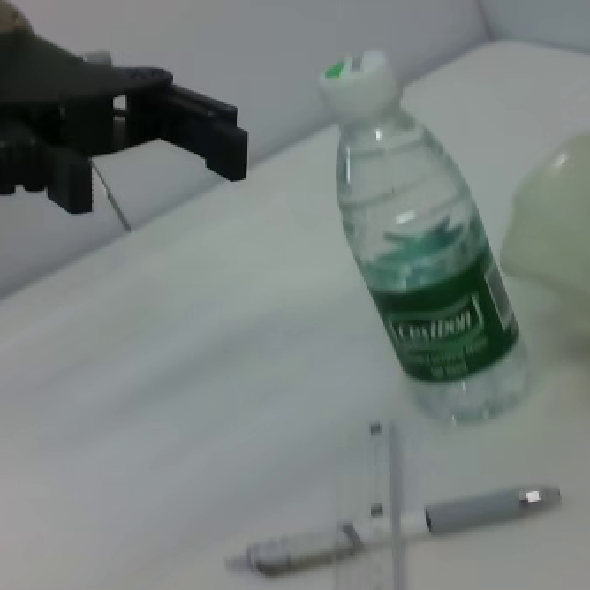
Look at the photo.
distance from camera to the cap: 43.7 cm
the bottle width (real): 5.7 cm
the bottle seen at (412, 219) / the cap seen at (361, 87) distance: 6.1 cm
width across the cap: 3.0 cm
